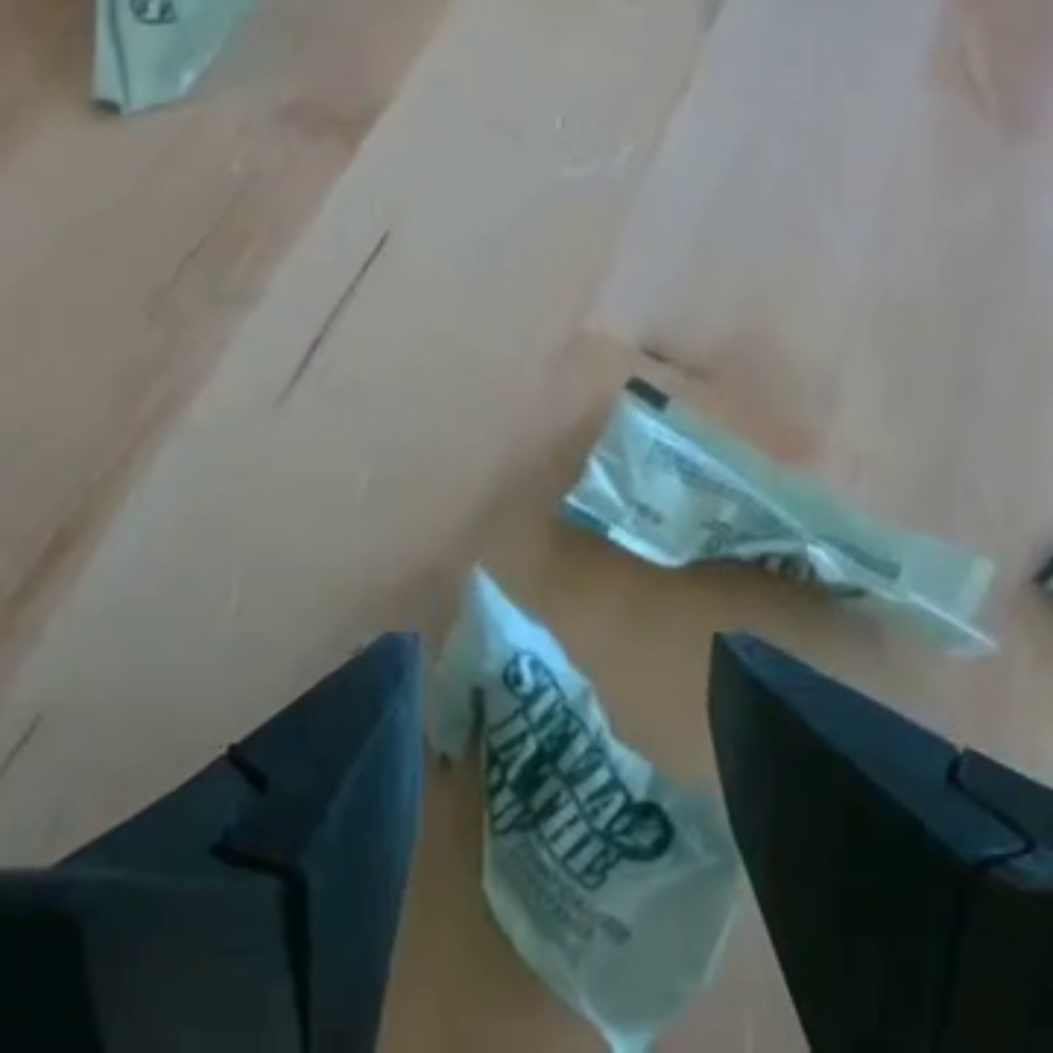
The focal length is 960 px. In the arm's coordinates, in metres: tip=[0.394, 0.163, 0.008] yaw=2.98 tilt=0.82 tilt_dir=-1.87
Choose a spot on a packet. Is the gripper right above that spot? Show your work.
Packet: pixel (609, 849)
Spot straight below the gripper: (575, 704)
Error right in the image: about 0.005 m
Error up in the image: about -0.016 m
Image right, in the arm's axes = (cos(yaw), sin(yaw)) = (cos(2.98), sin(2.98)) = (-0.987, 0.161)
Image up, in the arm's axes = (-sin(yaw), cos(yaw)) = (-0.161, -0.987)
Move = error right * image right + error up * image up = 0.005 * (-0.987, 0.161) + (-0.016) * (-0.161, -0.987) = (-0.002, 0.017) m
Target = tip + move = (0.394, 0.163) + (-0.002, 0.017) = (0.392, 0.180) m
Distance to move = sqrt((-0.002)^2 + 0.017^2) = 0.017 m
Lined up (within 0.02 m)? 0.017 < 0.02, so yes
